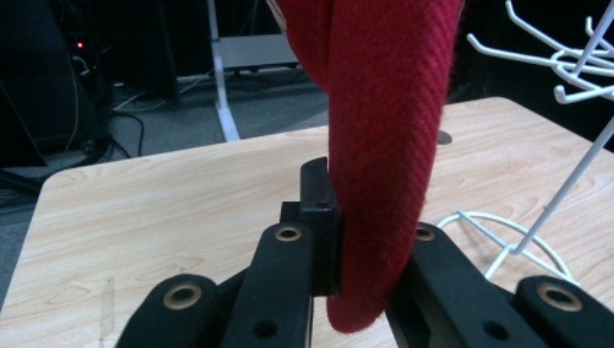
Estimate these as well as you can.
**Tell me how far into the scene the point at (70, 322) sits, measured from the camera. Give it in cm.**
About 25.2 cm from the camera.

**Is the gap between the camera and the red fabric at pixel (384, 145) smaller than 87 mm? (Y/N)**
Y

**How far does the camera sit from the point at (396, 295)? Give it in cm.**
I'd say 7.6 cm.

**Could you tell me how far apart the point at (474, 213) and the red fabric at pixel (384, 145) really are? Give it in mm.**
That's roughly 366 mm.

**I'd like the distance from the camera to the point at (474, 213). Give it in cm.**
About 37.4 cm from the camera.

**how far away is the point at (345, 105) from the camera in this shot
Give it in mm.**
Maybe 69 mm.

